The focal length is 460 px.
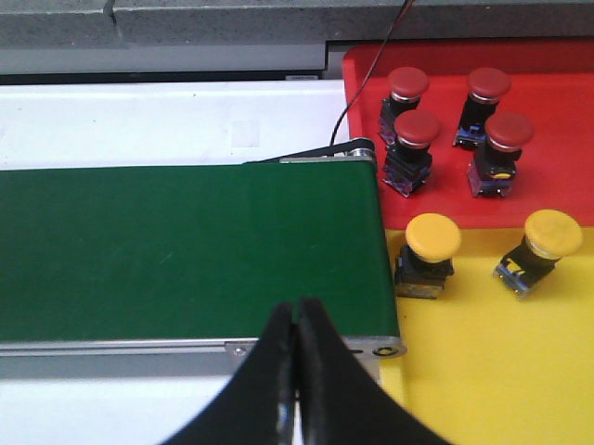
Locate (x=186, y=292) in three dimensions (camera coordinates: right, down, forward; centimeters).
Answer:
(-7.2, 5.4, 30.5)

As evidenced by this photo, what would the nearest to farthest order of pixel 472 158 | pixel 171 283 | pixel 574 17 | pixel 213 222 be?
1. pixel 171 283
2. pixel 213 222
3. pixel 472 158
4. pixel 574 17

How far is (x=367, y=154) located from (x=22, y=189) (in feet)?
0.897

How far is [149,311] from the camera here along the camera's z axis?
0.976 feet

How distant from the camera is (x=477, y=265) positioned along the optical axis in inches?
15.13

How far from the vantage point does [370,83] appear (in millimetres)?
526

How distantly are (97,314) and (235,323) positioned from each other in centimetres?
9.0

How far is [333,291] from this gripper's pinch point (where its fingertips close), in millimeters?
188

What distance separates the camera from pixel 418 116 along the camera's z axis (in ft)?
1.258

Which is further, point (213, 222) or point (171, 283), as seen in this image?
point (213, 222)

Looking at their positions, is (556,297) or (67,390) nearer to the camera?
(67,390)

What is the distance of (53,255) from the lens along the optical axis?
325 millimetres

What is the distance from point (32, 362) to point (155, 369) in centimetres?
9.6

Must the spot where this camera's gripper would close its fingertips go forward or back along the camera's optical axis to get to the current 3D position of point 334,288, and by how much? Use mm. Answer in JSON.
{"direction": "forward", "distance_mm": 187}

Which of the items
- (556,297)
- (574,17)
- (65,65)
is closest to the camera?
(556,297)

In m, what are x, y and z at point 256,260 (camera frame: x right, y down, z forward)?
(-0.026, 0.034, 0.318)

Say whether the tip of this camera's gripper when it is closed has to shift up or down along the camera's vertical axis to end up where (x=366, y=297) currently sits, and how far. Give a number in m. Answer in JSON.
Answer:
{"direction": "down", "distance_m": 0.024}

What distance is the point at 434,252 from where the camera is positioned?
1.009 feet

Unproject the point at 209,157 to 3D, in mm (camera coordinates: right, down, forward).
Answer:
(-87, -56, 471)

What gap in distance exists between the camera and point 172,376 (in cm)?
34.3

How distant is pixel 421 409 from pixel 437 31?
365 mm

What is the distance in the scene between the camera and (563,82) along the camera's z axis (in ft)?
1.696

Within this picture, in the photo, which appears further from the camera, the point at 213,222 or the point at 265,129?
the point at 265,129

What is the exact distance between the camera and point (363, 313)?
0.956ft

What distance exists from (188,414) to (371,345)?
144mm

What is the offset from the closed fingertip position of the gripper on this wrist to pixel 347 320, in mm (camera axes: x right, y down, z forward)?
(31, 37, 173)

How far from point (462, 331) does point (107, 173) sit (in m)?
0.304
